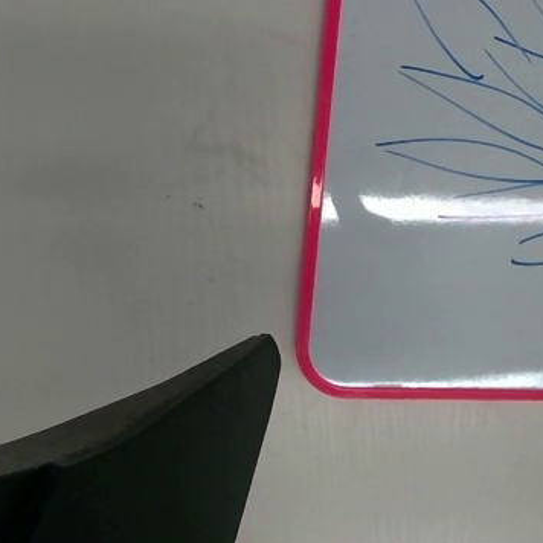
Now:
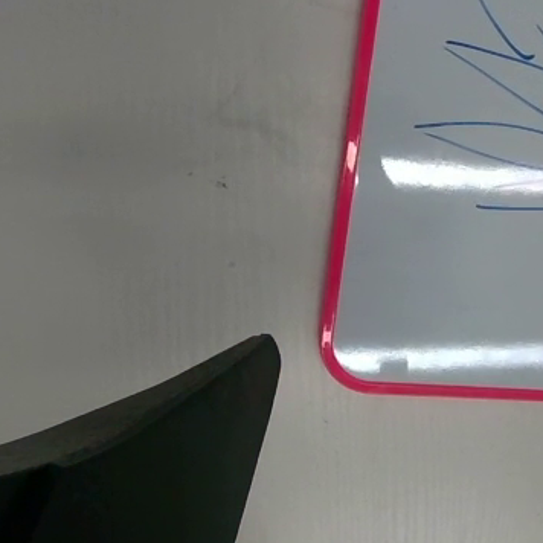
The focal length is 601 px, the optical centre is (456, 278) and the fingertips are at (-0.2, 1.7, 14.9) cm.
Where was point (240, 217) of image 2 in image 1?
[216, 235]
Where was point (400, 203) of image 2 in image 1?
[366, 217]
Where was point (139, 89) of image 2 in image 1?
[118, 121]
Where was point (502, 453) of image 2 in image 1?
[478, 454]
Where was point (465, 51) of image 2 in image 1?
[419, 74]
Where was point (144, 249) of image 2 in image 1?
[126, 267]
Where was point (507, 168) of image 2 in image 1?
[464, 180]
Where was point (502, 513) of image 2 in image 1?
[482, 514]
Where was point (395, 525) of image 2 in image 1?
[378, 529]
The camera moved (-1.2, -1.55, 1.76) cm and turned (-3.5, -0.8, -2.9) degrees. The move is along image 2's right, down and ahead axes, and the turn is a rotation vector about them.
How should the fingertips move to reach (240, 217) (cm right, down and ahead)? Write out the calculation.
In image 1: (216, 235)
Lens distortion: small
Corrected for the turn = (216, 235) rotated by (3.5, 0.8, 2.9) degrees = (227, 186)
Parallax in y = 186 − 217 = -31 px
Pixels from centre = 186 − 278 = -92 px
Depth = (focal length × move down − pixels from centre × move ahead) / parallax = (601 × (-1.55) − (-92) × 1.76) / (-31) = (-931.55 − (-161.92)) / (-31) = -769.63 / (-31) = 24.8 cm
Right of the camera = (x − centre x) × depth / focal length = (240 − 456) × 24.8 / 601 = -8.9 cm
Down from the camera = (y − centre y) × depth / focal length = (217 − 278) × 24.8 / 601 = -2.5 cm
Offset = (right, down, depth) − fingertips = (-8.9, -2.5, 24.8) − (-0.2, 1.7, 14.9) = (-8.7, -4.2, 9.9) cm
If I closed now, would that point be between the fingertips? no
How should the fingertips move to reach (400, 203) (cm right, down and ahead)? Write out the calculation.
In image 1: (366, 217)
Lens distortion: small
Corrected for the turn = (366, 217) rotated by (3.5, 0.8, 2.9) degrees = (378, 175)
Parallax in y = 175 − 203 = -28 px
Pixels from centre = 175 − 278 = -103 px
Depth = (focal length × move down − pixels from centre × move ahead) / parallax = (601 × (-1.55) − (-103) × 1.76) / (-28) = (-931.55 − (-181.28)) / (-28) = -750.27 / (-28) = 26.8 cm
Right of the camera = (x − centre x) × depth / focal length = (400 − 456) × 26.8 / 601 = -2.5 cm
Down from the camera = (y − centre y) × depth / focal length = (203 − 278) × 26.8 / 601 = -3.3 cm
Offset = (right, down, depth) − fingertips = (-2.5, -3.3, 26.8) − (-0.2, 1.7, 14.9) = (-2.3, -5.0, 11.9) cm
If I closed now, would that point be between the fingertips? no
